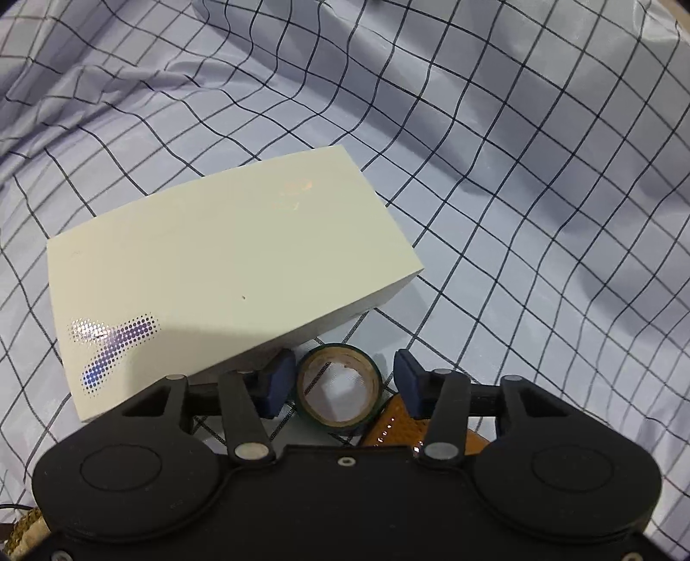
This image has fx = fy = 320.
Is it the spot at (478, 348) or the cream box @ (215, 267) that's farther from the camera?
My answer is the spot at (478, 348).
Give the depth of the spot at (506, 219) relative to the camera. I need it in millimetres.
It's roughly 263 millimetres from the lens.
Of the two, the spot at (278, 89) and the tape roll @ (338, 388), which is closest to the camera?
The closer one is the tape roll @ (338, 388).
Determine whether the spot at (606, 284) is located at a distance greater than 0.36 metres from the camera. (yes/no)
No
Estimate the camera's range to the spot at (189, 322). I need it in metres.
That's 0.116 metres.
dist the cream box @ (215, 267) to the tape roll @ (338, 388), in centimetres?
Around 9.4 centimetres.
